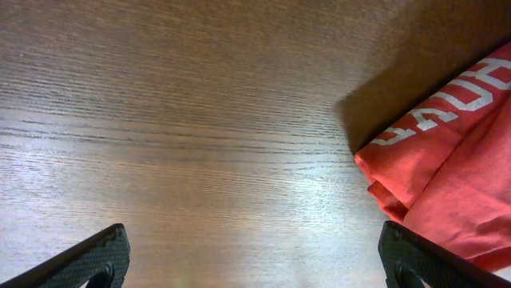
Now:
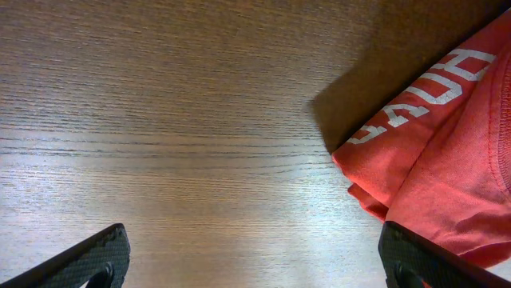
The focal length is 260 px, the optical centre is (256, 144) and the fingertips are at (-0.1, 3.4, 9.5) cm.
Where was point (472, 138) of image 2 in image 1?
[504, 144]
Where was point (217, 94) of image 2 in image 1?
[252, 88]
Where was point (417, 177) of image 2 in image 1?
[444, 179]
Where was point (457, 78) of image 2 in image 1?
[489, 87]
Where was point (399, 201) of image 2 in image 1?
[422, 202]
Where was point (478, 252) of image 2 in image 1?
[494, 254]
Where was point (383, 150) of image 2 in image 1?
[411, 152]
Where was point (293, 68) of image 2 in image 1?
[329, 68]
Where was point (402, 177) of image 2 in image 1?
[427, 179]
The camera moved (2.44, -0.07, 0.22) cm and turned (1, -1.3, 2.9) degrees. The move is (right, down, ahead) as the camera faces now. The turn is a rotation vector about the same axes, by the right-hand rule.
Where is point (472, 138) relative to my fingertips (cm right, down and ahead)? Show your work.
In image 1: (504, 144)
Lens distortion: small
With the camera's turn undone = (504, 144) rotated by (-1, 1.3, -2.9) degrees = (515, 136)
Shift in x = 515 - 472 = 43 px
Pixels from centre = 515 - 256 = 259 px
Depth = (focal length × move right - pixels from centre × move ahead) / shift = (260 × 2.44 - 259 × 0.22) / 43 = (634.4 - 56.98) / 43 = 577.42 / 43 = 13.4 cm
Right of the camera ≈ 11.3 cm
Down from the camera ≈ -0.3 cm
Offset = (right, down, depth) - fingertips = (11.3, -0.3, 13.4) - (-0.1, 3.4, 9.5) = (11.4, -3.7, 3.9) cm
Is that point where the fingertips would close? no
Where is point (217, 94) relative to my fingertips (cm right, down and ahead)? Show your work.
In image 1: (252, 88)
Lens distortion: small
With the camera's turn undone = (252, 88) rotated by (-1, 1.3, -2.9) degrees = (255, 93)
Shift in x = 255 - 217 = 38 px
Pixels from centre = 255 - 256 = -1 px
Depth = (focal length × move right - pixels from centre × move ahead) / shift = (260 × 2.44 - (-1) × 0.22) / 38 = (634.4 - (-0.22)) / 38 = 634.62 / 38 = 16.7 cm
Right of the camera = (x - centre x) × depth / focal length = (217 - 256) × 16.7 / 260 = -2.5 cm
Down from the camera = (y - centre y) × depth / focal length = (94 - 144) × 16.7 / 260 = -3.2 cm
Offset = (right, down, depth) - fingertips = (-2.5, -3.2, 16.7) - (-0.1, 3.4, 9.5) = (-2.4, -6.6, 7.2) cm
Is that point where the fingertips would close? no
